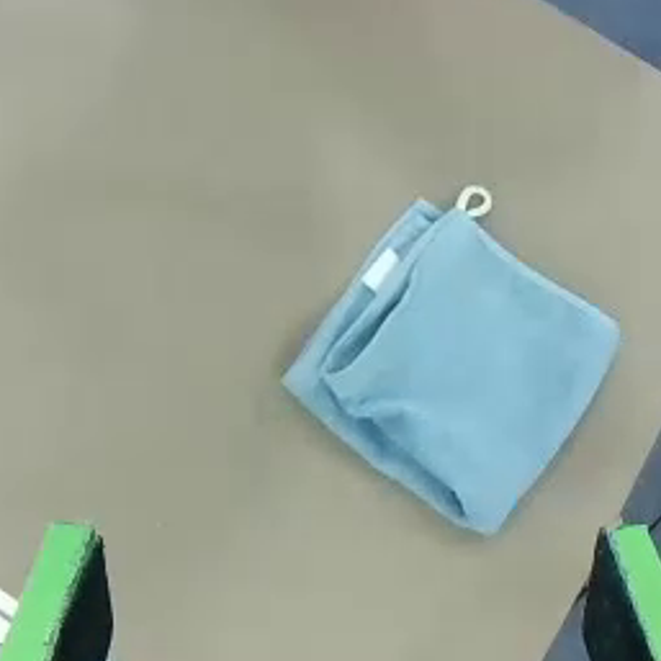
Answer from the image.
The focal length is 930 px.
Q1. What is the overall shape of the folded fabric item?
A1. The folded fabric item is roughly square, with somewhat uneven edges.

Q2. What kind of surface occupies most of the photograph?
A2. Most of the photograph shows a plain, smooth, greyish-beige flat surface.

Q3. Depth estimate for the folded towel near (456, 392), please.
A3. 61.1 centimetres

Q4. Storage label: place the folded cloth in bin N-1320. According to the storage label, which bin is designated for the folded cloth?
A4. Bin N-1320

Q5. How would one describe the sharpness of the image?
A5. The image is somewhat soft, with limited fine detail.

